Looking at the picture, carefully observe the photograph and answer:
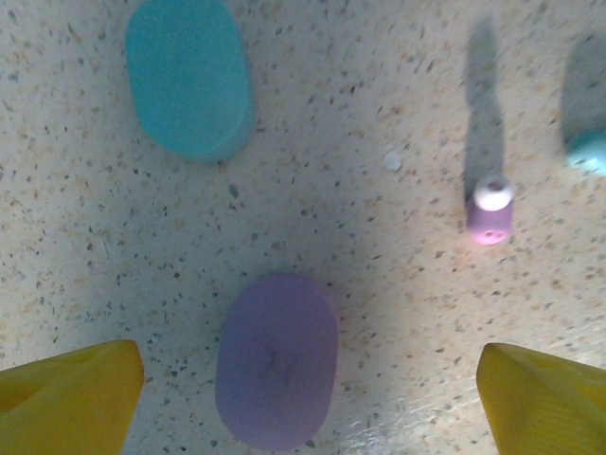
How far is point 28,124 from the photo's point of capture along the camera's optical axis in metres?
0.153

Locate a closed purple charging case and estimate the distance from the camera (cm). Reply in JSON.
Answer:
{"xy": [276, 360], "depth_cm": 12.1}

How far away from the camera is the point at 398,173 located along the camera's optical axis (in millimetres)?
145

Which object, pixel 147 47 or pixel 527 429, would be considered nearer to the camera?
pixel 527 429

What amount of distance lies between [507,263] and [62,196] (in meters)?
0.182

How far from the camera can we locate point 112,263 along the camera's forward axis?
0.495 feet

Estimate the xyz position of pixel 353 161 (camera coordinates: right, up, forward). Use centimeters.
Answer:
(2.0, 2.6, 14.6)

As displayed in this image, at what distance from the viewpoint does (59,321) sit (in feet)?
0.499

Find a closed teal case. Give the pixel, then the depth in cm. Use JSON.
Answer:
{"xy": [189, 81], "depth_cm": 12.4}

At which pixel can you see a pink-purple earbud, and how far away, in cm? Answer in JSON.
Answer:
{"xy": [490, 211], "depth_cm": 12.8}

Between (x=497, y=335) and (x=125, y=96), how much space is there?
0.178m

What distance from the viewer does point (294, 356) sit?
0.121 meters

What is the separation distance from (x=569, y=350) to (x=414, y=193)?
0.085 metres

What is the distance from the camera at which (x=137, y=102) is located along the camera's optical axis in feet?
0.412

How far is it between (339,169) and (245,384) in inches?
3.37

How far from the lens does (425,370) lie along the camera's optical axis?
0.144 m

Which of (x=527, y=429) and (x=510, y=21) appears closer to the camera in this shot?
(x=527, y=429)

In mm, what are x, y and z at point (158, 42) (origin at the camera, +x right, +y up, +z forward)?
(-49, 63, 125)

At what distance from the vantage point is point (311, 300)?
122 millimetres

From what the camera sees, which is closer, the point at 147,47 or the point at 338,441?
the point at 147,47
